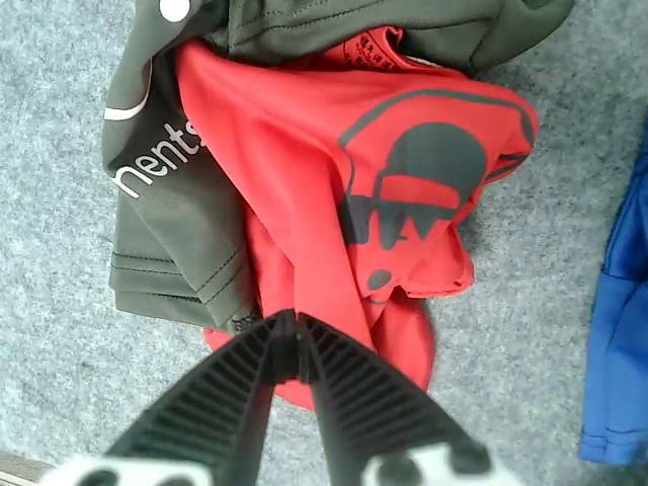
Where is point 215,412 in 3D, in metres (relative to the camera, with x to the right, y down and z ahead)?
(-0.021, 0.033, 0.090)

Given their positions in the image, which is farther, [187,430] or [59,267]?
[59,267]

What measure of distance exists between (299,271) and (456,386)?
0.124 metres

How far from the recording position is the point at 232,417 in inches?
3.51

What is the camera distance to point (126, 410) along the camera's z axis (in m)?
0.277

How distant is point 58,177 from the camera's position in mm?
252

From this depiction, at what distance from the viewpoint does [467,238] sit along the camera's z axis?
9.00 inches

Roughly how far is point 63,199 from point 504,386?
0.851ft

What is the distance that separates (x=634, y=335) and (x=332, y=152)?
0.168 m

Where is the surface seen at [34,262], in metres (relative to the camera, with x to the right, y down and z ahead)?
(-0.166, 0.011, 0.265)

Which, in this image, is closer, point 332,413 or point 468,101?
point 332,413

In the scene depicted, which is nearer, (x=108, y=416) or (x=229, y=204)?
(x=229, y=204)

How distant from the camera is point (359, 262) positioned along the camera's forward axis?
173 millimetres

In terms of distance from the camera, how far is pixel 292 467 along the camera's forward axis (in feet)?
0.885

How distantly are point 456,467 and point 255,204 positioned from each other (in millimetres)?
134

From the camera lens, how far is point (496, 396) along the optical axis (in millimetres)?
243

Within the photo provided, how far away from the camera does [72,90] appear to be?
0.791ft
